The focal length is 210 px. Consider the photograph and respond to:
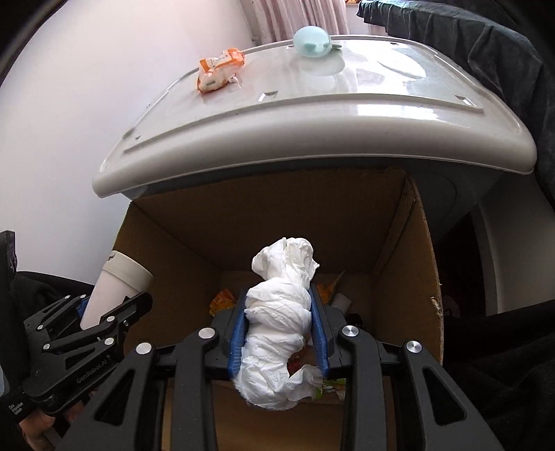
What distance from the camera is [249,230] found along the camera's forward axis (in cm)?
30.5

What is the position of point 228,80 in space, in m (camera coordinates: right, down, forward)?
(-0.082, -0.253, 0.258)

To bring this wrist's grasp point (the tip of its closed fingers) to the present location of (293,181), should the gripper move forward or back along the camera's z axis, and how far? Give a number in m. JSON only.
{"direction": "forward", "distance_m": 0.070}

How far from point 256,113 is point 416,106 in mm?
155

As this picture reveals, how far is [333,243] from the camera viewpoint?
12.09 inches

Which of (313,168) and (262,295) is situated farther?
(313,168)

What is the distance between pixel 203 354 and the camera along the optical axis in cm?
6.4

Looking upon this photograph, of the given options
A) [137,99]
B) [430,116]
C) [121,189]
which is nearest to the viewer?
[430,116]

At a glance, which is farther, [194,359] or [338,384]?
[338,384]

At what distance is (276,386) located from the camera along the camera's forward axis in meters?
0.079

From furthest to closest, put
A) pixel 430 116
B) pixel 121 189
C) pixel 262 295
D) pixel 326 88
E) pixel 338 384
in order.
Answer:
1. pixel 338 384
2. pixel 121 189
3. pixel 326 88
4. pixel 430 116
5. pixel 262 295

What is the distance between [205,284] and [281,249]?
1.234 ft

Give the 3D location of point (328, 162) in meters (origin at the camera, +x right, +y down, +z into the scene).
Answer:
(0.042, -0.069, 0.176)

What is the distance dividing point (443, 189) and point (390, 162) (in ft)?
0.305

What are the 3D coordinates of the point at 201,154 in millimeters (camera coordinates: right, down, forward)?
(-70, -78, 171)

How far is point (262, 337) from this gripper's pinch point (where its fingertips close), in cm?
4.2

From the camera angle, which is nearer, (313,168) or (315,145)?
(315,145)

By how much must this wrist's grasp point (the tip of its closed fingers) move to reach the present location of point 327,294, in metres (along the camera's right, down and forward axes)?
(0.090, 0.066, 0.268)

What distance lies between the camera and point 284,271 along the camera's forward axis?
0.355 ft

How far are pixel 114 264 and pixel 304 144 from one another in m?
0.183

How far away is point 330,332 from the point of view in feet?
0.254

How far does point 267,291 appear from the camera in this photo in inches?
3.86

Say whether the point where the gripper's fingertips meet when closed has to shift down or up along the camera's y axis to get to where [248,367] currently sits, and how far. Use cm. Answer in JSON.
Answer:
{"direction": "down", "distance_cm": 1.9}

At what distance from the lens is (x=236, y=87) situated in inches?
9.43

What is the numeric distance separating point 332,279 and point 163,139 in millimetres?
388

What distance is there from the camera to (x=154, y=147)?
0.213 metres

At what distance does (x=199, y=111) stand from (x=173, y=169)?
4.19 inches
